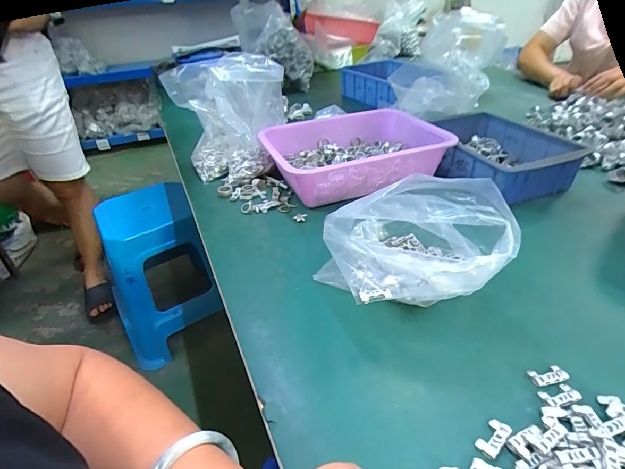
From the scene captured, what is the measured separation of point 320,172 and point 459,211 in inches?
8.25

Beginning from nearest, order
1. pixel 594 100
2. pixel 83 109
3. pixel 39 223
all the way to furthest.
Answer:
pixel 594 100
pixel 39 223
pixel 83 109

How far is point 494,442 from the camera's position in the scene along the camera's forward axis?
0.266 m

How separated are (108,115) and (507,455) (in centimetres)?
290.3

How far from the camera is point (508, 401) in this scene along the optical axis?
0.298m

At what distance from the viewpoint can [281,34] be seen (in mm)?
1166

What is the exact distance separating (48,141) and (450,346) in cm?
122.8

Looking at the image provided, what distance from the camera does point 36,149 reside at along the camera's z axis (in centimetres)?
104.8

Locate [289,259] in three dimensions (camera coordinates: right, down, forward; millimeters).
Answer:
(-30, 33, 466)

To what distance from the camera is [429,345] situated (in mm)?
349

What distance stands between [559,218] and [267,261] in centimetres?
43.5

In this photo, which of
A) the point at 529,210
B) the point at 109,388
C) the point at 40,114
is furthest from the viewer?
the point at 40,114

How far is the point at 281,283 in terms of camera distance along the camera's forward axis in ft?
1.410

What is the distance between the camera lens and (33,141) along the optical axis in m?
1.038

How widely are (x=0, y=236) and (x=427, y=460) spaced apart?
1823 mm

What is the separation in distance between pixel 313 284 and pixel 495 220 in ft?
0.689

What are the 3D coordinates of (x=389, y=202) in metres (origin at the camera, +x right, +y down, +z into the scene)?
(0.087, -0.036, 0.397)

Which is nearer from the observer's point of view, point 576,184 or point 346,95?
point 576,184

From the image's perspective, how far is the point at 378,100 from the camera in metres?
1.006

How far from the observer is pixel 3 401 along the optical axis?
17.1cm

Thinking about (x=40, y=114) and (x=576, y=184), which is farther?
(x=40, y=114)

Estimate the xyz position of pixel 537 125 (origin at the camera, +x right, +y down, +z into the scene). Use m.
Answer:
(0.497, -0.241, 0.777)

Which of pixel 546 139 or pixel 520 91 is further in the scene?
pixel 520 91
